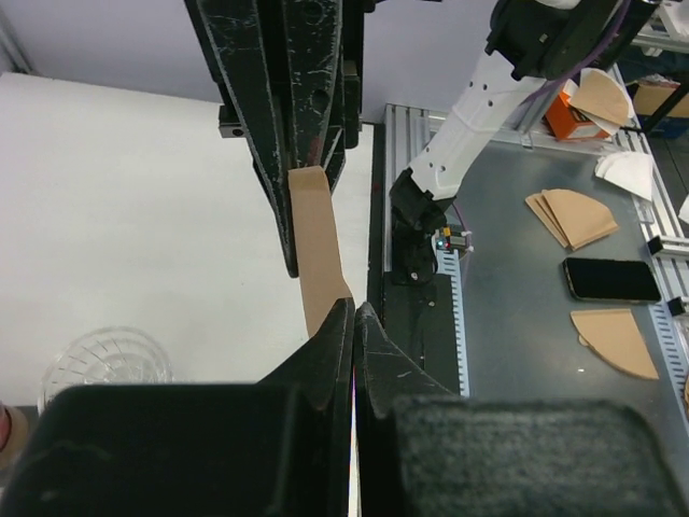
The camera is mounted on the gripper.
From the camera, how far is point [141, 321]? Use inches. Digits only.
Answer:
23.7
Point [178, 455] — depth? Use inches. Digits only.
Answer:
1.2
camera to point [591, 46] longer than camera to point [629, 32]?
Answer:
No.
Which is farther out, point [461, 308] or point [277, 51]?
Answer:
point [461, 308]
